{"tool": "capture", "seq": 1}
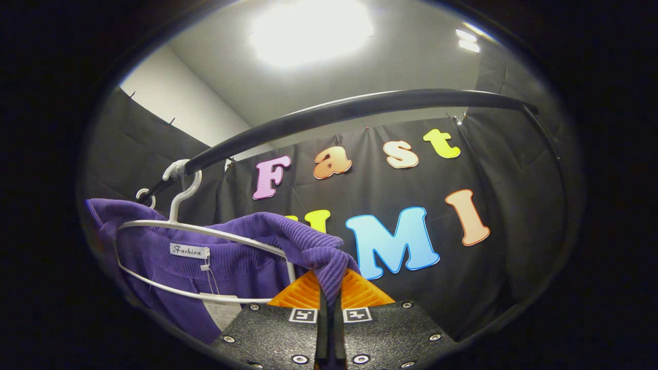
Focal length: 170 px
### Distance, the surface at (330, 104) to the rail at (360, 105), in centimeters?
2.0

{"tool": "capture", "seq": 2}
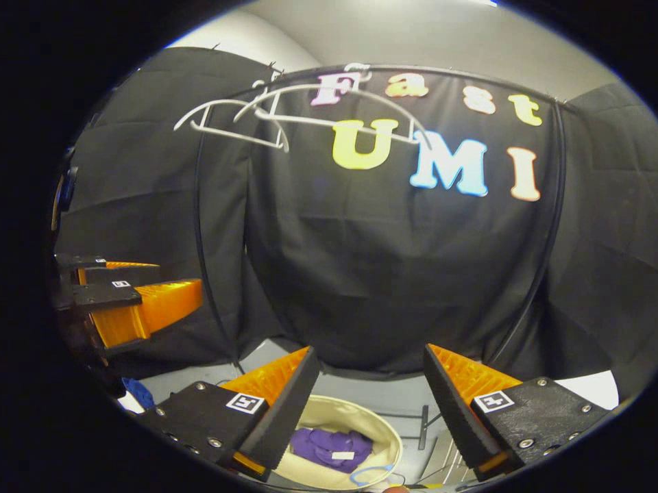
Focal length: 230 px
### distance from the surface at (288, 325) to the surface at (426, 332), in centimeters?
73.4

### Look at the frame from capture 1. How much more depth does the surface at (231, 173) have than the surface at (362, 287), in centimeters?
106.9

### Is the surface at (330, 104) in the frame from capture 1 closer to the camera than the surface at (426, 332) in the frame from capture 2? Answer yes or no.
Yes.

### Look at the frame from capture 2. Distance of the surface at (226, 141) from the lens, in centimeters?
105.1

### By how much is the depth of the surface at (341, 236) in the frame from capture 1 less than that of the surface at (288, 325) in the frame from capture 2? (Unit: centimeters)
46.1

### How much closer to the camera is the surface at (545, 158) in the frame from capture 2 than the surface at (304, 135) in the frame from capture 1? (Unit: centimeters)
212.6

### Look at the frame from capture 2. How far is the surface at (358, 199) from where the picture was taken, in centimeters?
92.8

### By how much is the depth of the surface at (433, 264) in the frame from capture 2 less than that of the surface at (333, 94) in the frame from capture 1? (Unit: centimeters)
114.5

